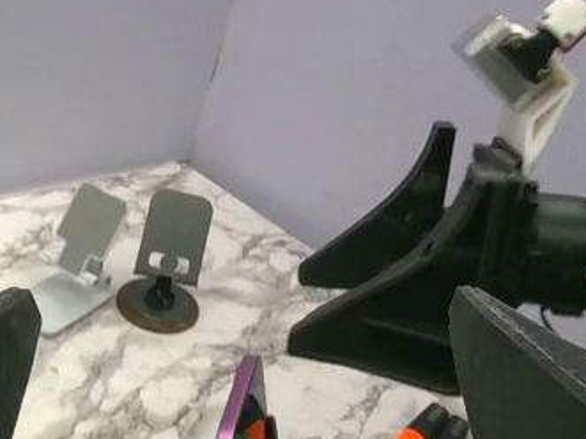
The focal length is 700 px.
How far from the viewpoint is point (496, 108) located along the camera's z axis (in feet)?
2.801

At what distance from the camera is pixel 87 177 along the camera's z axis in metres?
0.992

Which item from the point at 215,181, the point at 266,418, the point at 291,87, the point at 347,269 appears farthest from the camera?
the point at 215,181

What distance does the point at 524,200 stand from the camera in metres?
0.287

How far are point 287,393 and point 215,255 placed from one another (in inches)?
9.87

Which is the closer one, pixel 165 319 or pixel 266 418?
pixel 266 418

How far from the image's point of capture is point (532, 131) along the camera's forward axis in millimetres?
316

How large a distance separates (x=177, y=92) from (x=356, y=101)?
28.2cm

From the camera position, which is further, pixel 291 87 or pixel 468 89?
pixel 291 87

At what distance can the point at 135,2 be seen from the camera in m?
0.895

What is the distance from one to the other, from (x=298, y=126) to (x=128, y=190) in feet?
0.870

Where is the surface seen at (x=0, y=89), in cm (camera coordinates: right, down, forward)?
(-34.3, -15.3, 80.3)

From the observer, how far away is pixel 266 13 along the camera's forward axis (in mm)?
1023

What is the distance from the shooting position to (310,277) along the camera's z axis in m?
0.405

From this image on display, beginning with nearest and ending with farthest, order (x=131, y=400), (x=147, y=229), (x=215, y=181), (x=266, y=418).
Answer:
(x=266, y=418)
(x=131, y=400)
(x=147, y=229)
(x=215, y=181)

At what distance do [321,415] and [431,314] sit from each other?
1.458 feet

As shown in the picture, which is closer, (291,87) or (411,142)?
(411,142)

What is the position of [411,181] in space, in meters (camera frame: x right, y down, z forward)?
(0.065, -0.021, 0.386)

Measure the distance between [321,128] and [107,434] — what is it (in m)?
0.555

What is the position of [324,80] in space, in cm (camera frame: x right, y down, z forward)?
(4.5, -19.7, 98.8)

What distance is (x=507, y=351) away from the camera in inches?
4.51

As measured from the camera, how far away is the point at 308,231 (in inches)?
41.30

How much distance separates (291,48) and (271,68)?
4.5cm
